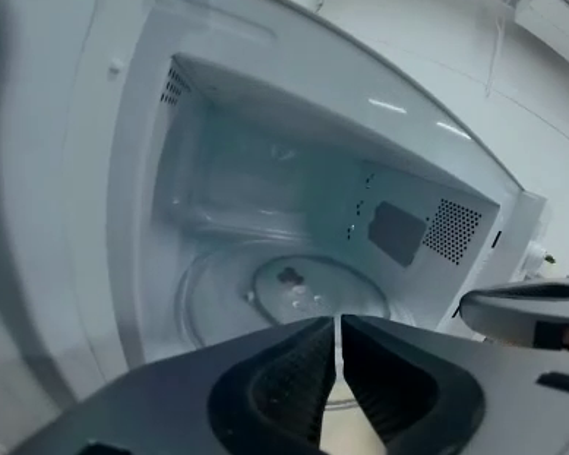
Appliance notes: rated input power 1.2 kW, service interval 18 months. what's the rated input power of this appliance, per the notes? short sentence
Its rated input power is 1.2 kW.
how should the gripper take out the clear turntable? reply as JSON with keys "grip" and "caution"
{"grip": "hold it by the rim and lift it level", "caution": "it looks like glass, so go slow and don't knock it on the walls"}
What's the distance from my viewpoint to the point at [315, 68], in millimeters? No need to be exact. Write numbers in words.
seventy-three millimetres
For this image, determine the depth of the dark rectangular panel at [397, 233]. [millimeters] No need to be exact. Write numbers in words.
two hundred ninety-two millimetres
From the camera, how far is the point at [408, 250], in millimeters? No need to be exact. Write numbers in words.
two hundred sixty-eight millimetres
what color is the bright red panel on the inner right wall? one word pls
Gray
How far back from the lens is the point at [537, 187], in millimeters? No need to be exact. Write numbers in words.
one thousand one hundred ninety-four millimetres
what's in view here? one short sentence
An open microwave with a clear turntable, a wall panel and vent holes inside, plus the dark gripper fingers in front.
